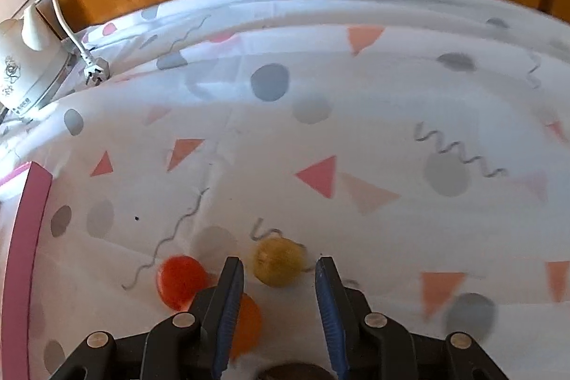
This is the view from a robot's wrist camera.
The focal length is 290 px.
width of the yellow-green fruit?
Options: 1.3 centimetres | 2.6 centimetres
2.6 centimetres
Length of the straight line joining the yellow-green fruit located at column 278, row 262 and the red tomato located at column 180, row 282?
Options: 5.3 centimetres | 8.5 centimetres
5.3 centimetres
